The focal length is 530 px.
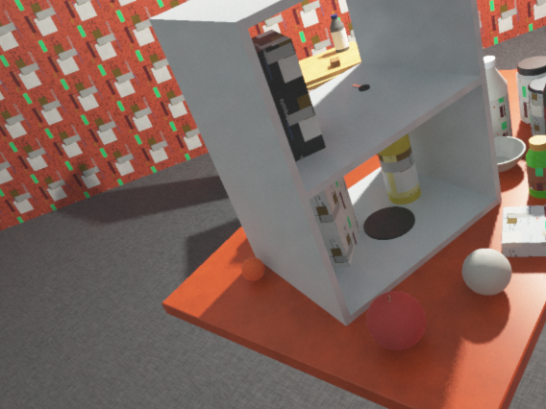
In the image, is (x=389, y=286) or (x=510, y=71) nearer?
(x=389, y=286)

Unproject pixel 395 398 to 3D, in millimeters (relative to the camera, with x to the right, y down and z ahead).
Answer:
(157, 249, 671)

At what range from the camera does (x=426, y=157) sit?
101.0 centimetres

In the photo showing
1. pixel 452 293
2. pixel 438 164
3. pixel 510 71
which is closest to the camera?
pixel 452 293

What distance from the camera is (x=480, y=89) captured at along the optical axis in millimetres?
808

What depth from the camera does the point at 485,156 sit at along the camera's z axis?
34.50 inches

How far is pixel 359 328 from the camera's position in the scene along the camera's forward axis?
2.584 feet

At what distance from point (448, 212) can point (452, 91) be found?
0.771 ft

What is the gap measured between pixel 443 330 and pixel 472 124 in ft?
1.138

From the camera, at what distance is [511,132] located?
1.055 meters

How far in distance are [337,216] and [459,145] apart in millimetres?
259

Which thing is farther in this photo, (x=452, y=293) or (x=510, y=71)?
(x=510, y=71)

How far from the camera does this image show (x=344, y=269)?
891 mm

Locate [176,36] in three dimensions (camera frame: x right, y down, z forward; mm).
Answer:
(-134, -233, 729)

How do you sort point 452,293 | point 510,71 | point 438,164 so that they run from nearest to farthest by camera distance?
1. point 452,293
2. point 438,164
3. point 510,71

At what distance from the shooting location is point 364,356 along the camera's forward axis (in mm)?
742

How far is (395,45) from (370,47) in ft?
0.223

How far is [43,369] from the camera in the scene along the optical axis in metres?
2.437

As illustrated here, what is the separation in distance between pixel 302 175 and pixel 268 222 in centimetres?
14.2

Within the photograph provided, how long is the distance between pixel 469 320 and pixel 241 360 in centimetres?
146.7

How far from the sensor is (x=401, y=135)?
742mm

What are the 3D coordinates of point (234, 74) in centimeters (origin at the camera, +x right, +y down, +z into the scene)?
(-4.7, -15.8, 63.7)
